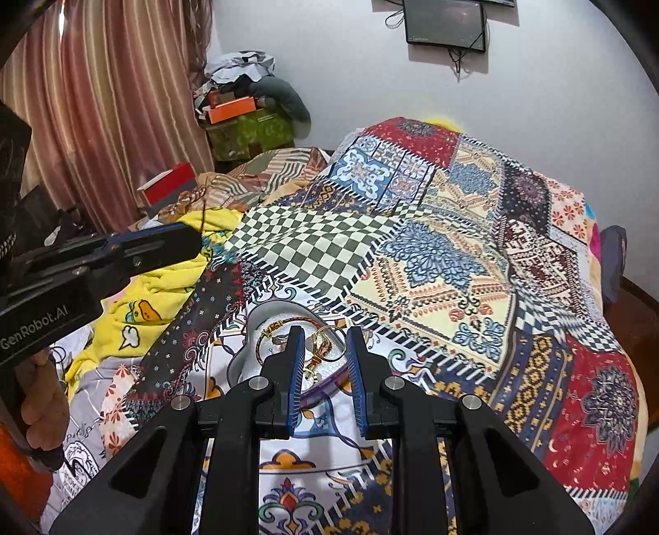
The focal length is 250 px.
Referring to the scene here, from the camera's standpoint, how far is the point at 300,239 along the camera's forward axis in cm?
29.7

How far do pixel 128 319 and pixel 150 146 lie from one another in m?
1.50

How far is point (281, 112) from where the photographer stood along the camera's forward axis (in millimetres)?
1401

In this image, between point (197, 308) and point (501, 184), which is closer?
point (197, 308)

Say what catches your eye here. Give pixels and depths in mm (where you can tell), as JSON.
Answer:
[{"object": "braided gold bangle", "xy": [279, 324]}, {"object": "orange box", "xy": [231, 108], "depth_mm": 1173}, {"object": "curtain", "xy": [103, 103]}, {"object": "gold ring", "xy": [329, 329]}, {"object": "white-lined box", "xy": [246, 353], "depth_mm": 202}, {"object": "patchwork quilt", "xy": [432, 255], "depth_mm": 261}]

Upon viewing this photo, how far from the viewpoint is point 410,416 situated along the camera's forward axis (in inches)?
2.38

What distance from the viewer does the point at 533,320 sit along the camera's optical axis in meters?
0.20

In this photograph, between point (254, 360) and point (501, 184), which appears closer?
point (254, 360)

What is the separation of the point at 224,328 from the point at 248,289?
56mm

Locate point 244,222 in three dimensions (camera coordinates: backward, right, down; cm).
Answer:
(-40.7, -12.8, -8.4)

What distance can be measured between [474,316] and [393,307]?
83 mm

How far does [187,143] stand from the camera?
4.633 ft

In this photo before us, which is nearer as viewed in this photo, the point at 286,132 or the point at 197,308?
the point at 197,308

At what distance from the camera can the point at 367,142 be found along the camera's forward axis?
1.814 feet

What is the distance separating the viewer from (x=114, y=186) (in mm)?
1135

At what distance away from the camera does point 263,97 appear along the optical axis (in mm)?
1231

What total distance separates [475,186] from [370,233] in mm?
384

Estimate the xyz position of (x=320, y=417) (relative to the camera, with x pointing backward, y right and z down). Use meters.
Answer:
(-0.182, -0.001, 0.118)
